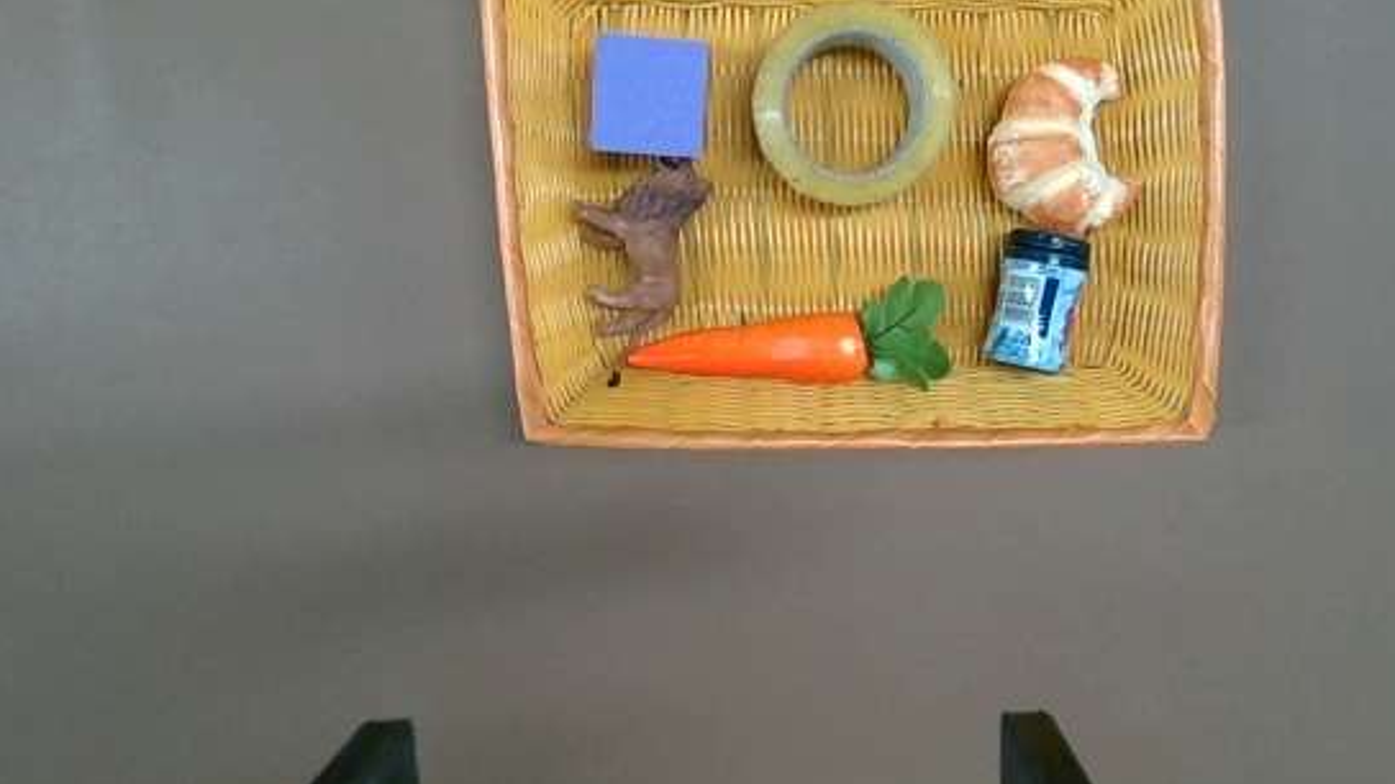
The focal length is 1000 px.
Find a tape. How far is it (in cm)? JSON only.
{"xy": [860, 21], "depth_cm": 54.9}
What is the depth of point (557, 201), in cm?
57.2
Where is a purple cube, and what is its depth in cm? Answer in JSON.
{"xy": [650, 96], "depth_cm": 52.7}
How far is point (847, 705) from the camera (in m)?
0.633
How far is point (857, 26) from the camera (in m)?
0.549
